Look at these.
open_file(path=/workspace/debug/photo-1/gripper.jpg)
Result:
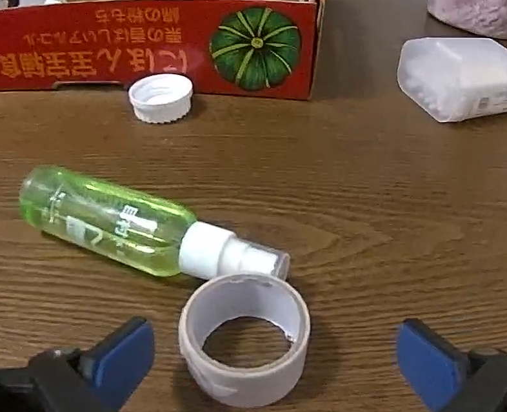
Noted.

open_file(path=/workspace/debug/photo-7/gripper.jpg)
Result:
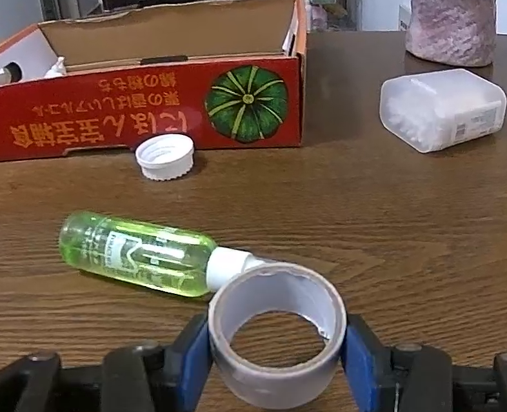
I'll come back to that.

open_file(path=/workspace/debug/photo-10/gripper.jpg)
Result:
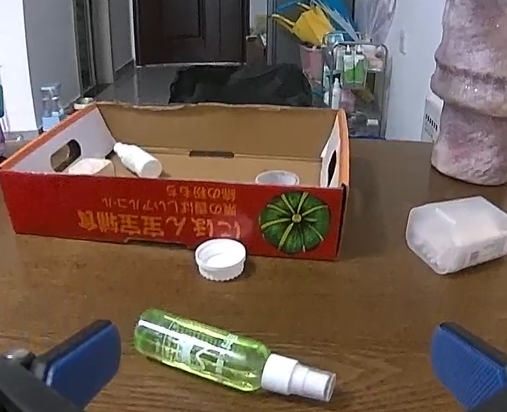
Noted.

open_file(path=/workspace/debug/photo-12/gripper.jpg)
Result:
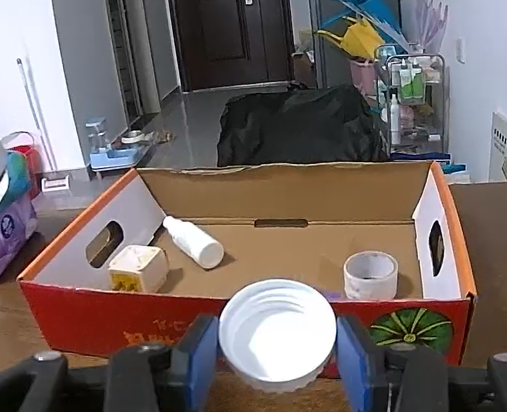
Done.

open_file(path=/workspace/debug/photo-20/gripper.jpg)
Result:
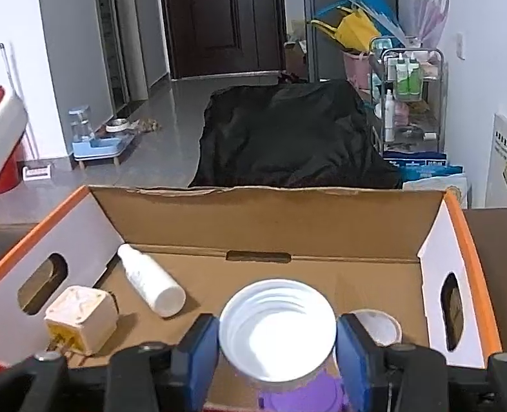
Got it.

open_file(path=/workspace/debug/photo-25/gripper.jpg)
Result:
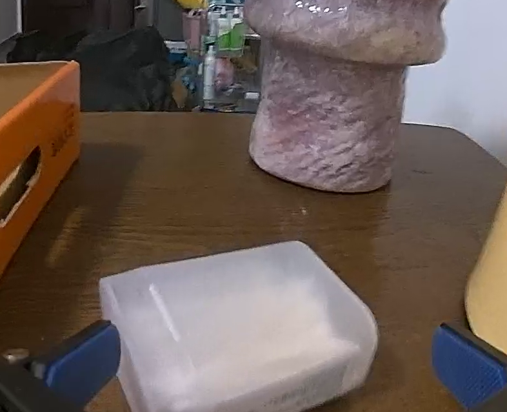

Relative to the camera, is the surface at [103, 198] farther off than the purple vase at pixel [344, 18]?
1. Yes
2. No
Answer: 1.
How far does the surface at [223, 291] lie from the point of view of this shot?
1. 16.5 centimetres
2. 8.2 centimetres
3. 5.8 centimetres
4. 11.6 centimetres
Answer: 1.
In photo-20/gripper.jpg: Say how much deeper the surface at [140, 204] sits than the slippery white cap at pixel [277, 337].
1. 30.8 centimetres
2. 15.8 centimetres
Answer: 1.
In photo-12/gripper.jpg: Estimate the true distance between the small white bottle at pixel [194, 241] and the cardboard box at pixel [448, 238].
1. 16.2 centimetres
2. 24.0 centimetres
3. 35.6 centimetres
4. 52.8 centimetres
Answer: 2.
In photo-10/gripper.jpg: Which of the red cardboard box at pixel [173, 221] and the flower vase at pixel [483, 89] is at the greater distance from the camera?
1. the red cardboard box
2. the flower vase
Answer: 2.
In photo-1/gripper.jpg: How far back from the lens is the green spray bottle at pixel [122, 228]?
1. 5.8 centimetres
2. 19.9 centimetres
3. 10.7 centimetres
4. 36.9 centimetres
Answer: 2.
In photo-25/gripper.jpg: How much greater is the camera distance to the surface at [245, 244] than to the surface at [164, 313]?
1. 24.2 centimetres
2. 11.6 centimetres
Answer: 2.
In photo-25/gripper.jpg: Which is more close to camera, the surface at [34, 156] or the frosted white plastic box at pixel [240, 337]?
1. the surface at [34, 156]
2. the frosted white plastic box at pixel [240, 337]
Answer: 2.
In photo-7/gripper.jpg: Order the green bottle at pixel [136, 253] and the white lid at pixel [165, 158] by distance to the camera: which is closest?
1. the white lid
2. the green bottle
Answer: 2.
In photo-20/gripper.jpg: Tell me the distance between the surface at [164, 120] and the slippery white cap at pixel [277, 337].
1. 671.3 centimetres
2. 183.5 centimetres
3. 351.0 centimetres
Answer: 3.
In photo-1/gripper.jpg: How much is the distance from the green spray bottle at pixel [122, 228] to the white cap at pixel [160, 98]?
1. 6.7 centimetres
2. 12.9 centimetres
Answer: 2.
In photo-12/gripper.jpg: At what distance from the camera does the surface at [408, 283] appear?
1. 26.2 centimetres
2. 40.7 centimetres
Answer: 2.
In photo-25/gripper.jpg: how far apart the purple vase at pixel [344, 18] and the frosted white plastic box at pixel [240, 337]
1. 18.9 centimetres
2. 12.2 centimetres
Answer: 1.
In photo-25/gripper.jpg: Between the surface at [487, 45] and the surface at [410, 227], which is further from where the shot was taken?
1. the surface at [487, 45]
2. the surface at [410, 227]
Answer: 1.
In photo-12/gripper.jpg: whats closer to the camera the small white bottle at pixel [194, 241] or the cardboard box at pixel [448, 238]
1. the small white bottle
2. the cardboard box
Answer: 2.
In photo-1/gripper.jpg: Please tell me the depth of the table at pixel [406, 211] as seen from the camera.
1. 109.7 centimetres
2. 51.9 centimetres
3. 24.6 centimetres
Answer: 3.
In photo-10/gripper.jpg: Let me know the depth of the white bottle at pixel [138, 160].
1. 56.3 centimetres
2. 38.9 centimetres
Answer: 1.
